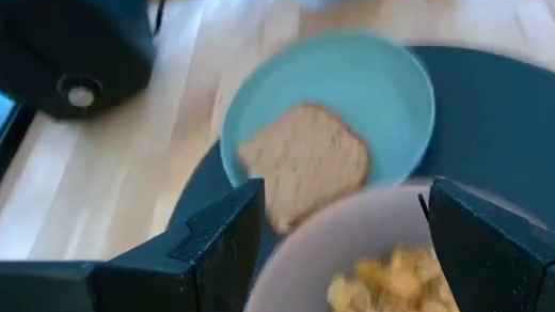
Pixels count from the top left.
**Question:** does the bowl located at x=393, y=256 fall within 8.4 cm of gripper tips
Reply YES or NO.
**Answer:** NO.

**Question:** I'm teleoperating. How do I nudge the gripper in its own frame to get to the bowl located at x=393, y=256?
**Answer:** Right: 4.0 cm / down: 8.9 cm / forward: 7.5 cm.

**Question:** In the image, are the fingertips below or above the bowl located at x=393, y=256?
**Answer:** Above.

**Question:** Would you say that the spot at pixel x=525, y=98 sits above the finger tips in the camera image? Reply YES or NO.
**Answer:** YES.

